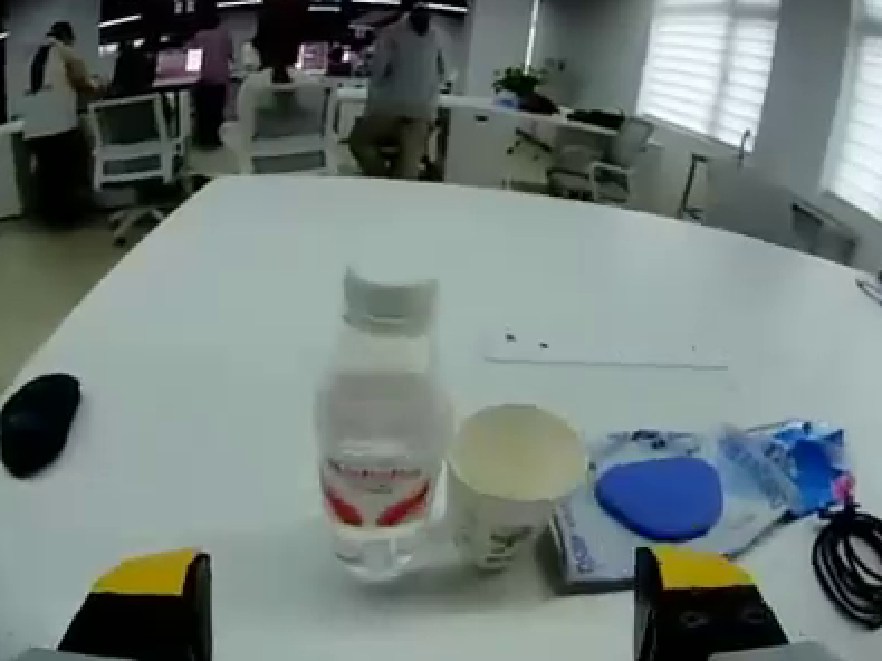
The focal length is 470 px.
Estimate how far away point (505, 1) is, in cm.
464.2
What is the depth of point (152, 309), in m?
0.446
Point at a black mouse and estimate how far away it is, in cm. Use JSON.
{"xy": [36, 416], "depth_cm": 26.1}
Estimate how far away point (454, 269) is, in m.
0.588
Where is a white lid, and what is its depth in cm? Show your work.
Position in the image: (378, 300)
Edges: (345, 294), (433, 309)
Apparent span = √((433 − 345)² + (309 − 294)²) = 89 px
Actual span ≈ 2.9 cm
Distance = focal length × actual span ÷ apparent span = 470 × 2.9 ÷ 89 = 15.3 cm
